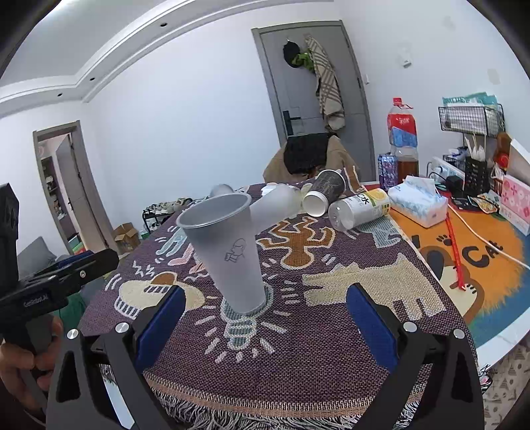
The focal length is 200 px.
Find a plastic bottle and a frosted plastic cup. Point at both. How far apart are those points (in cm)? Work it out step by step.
Plastic bottle: pixel (401, 123), depth ~ 45.0 cm
Frosted plastic cup: pixel (218, 226), depth ~ 18.6 cm
Offset in the image plane ~ 55.1 cm
Depth offset = 45.0 - 18.6 = 26.4 cm
Straight-line distance = sqrt(offset in the image plane**2 + depth offset**2) = sqrt(55.1**2 + 26.4**2) = 61.1 cm
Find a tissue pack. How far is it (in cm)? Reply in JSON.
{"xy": [416, 199], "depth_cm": 34.5}
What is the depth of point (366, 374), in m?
0.143
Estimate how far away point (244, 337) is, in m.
0.227
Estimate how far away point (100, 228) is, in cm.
226.9
